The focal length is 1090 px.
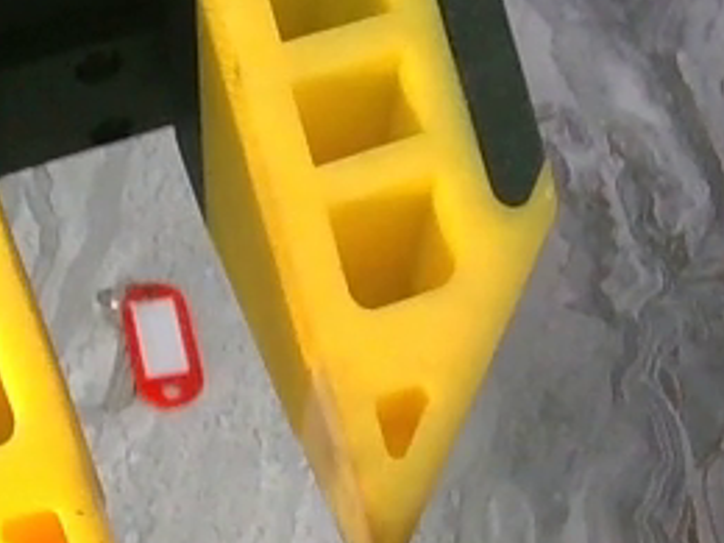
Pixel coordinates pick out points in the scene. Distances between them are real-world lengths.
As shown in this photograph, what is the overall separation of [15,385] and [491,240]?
0.045 meters

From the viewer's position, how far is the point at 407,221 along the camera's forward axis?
10.5cm

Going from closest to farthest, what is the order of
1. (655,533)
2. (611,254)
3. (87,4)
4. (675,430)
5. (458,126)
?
(458,126) < (87,4) < (655,533) < (675,430) < (611,254)

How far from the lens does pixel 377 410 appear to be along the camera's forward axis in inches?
3.86

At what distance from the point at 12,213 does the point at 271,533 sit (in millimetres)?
159

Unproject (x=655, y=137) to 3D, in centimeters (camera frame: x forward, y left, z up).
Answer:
(43.3, -10.9, 4.9)

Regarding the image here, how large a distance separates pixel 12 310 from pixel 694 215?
0.351 meters

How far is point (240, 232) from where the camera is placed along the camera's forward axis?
4.69 inches

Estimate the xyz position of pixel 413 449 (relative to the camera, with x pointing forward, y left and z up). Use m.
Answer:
(0.098, -0.004, -0.016)

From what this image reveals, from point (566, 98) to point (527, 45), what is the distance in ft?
0.109

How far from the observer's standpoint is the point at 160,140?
41.5cm

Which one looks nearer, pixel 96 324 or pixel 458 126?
pixel 458 126

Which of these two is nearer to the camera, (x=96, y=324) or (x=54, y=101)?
(x=54, y=101)

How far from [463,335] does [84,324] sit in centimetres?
27.7

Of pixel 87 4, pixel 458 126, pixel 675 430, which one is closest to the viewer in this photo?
pixel 458 126

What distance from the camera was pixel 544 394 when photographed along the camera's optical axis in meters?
0.353

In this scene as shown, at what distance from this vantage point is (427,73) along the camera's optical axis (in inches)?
4.06

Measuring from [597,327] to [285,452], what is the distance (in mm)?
115

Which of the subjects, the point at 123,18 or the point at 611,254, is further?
the point at 611,254

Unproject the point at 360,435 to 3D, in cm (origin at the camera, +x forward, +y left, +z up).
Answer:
(9.7, 0.0, -1.5)

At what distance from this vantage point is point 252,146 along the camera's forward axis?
0.329 feet

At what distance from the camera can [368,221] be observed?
0.103 m

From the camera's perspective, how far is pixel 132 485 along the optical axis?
32.0cm
